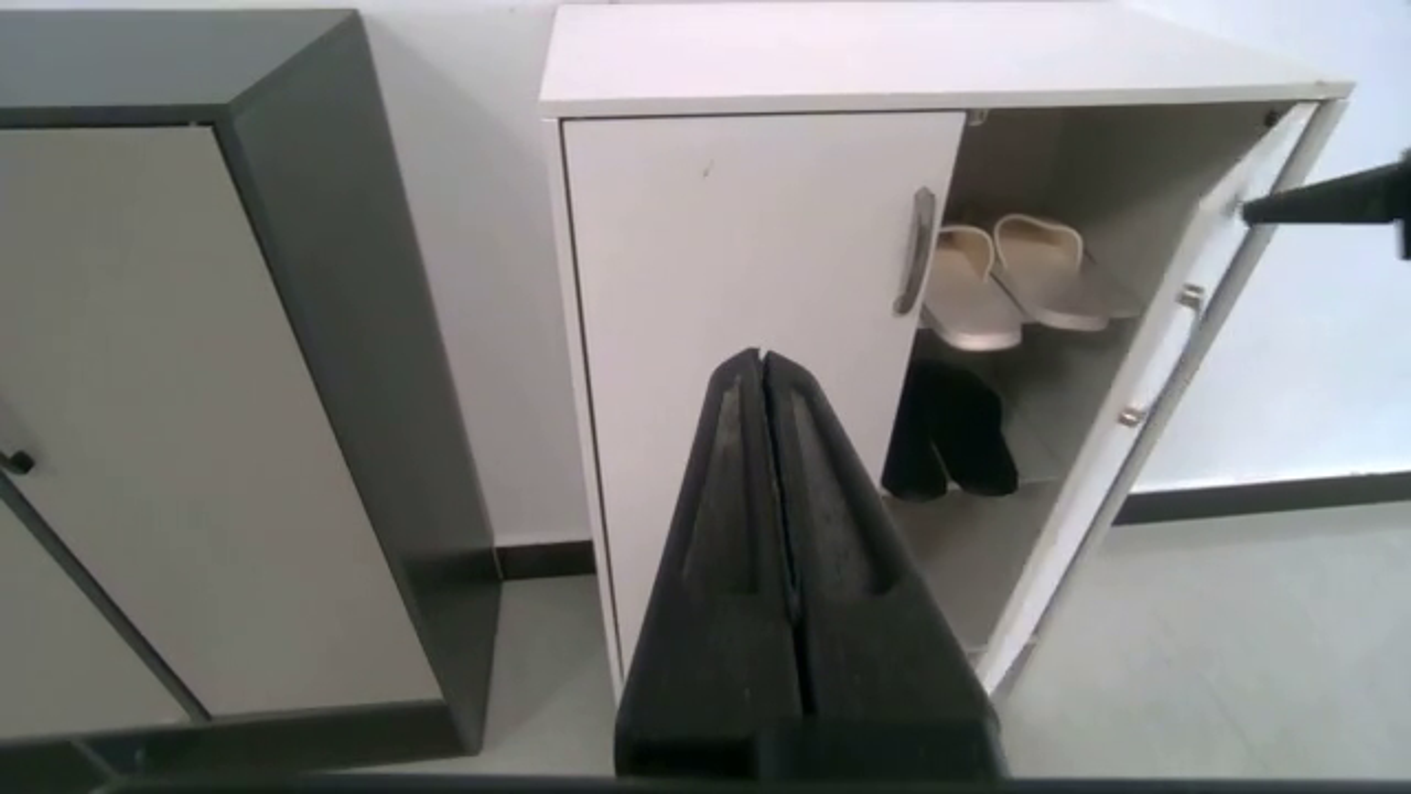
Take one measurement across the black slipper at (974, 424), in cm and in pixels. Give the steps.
Actual span: about 8.8 cm
Endpoints: (930, 436), (1001, 418)
Apparent span = sqrt((1001 - 930)^2 + (436 - 418)^2) = 73 px
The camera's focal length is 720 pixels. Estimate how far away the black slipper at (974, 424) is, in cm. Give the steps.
Distance from the camera = focal length * actual span / apparent span = 720 * 8.8 / 73 = 86.8 cm
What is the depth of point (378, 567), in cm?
67.5
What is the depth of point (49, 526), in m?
0.601
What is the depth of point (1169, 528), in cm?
128.2
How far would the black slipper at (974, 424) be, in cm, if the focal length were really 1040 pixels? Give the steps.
Distance from the camera = focal length * actual span / apparent span = 1040 * 8.8 / 73 = 125.4 cm
